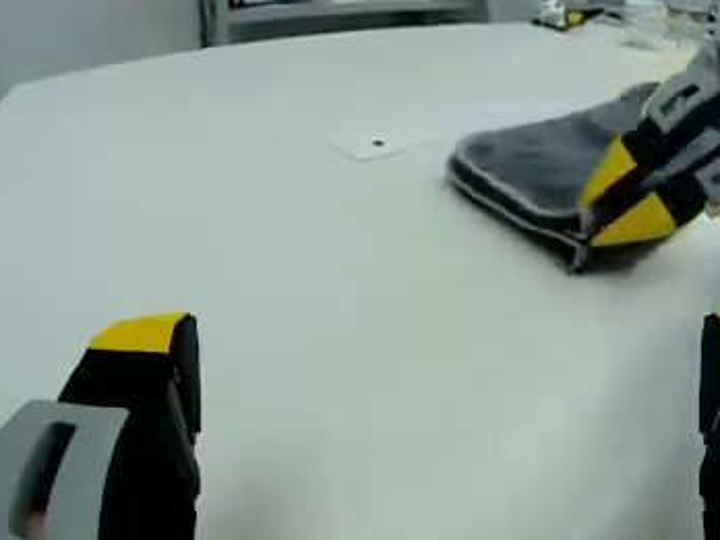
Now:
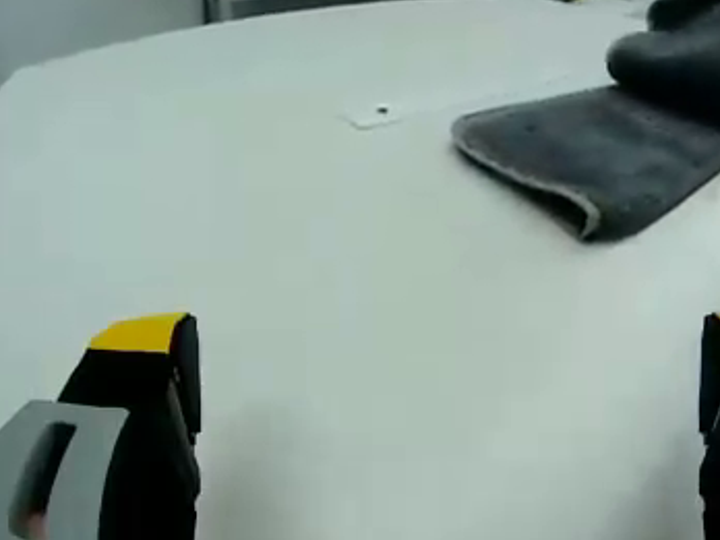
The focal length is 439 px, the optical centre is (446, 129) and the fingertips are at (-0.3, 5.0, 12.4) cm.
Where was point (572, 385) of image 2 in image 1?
[565, 401]
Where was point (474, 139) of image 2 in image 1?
[470, 161]
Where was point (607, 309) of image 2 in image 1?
[598, 331]
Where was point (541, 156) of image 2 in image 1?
[533, 185]
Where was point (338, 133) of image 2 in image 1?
[334, 161]
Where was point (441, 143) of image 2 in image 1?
[436, 176]
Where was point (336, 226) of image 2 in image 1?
[334, 254]
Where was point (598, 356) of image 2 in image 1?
[591, 375]
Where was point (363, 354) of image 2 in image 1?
[361, 373]
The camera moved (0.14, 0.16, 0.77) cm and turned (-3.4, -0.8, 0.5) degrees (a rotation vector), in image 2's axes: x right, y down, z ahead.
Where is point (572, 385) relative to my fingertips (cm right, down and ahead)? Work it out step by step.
In image 1: (565, 401)
Lens distortion: too large to triangulate
Estimated depth ~ 14.4 cm
Right of the camera ~ 4.8 cm
Down from the camera ~ 9.9 cm
Offset = (right, down, depth) - fingertips = (4.8, 9.9, 14.4) - (-0.3, 5.0, 12.4) = (5.1, 4.9, 2.0) cm
If I closed now, would that point be between the fingertips? no
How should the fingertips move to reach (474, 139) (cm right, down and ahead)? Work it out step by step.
In image 1: (470, 161)
Lens distortion: small
With the camera's turn undone = (470, 161) rotated by (3.4, 0.8, -0.5) degrees = (476, 135)
Shift in y = 135 - 139 = -4 px, too small to triangulate
Estimated depth ~ 31.8 cm
Right of the camera = (x - centre x) * depth / focal length = (474 - 446) * 31.8 / 439 = 2.0 cm
Down from the camera = (y - centre y) * depth / focal length = (139 - 129) * 31.8 / 439 = 0.7 cm
Offset = (right, down, depth) - fingertips = (2.0, 0.7, 31.8) - (-0.3, 5.0, 12.4) = (2.3, -4.3, 19.4) cm
If I closed now, would that point be between the fingertips? no
